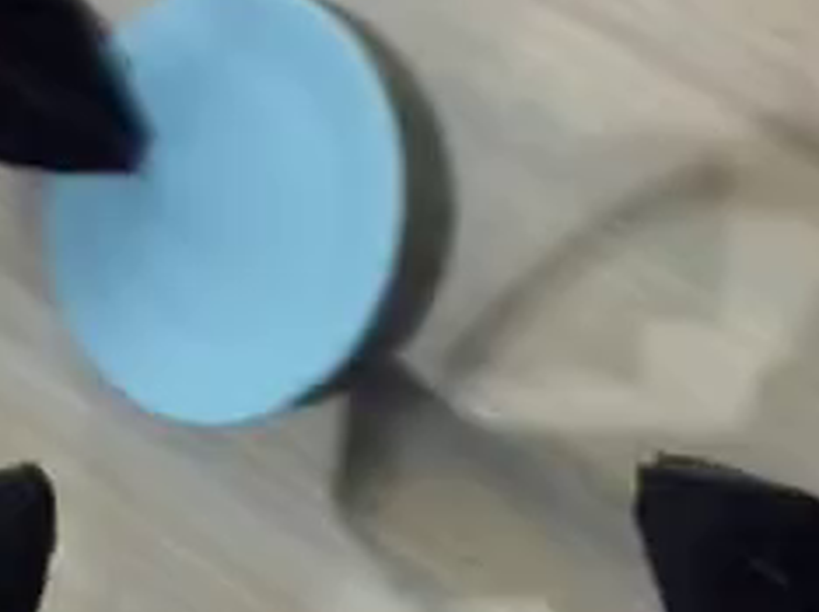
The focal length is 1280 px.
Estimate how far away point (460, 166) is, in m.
0.33
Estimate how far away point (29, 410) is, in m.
0.38
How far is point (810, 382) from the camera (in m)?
0.31
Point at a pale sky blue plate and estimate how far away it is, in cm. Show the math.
Location: (225, 253)
Edges: (143, 407), (324, 9)
Size in the image = √((324 - 143)² + (407 - 9)²) = 437 px
True size ≈ 11.8 cm
Distance = focal length · true size / size in the image = 1280 · 11.8 / 437 = 34.6 cm
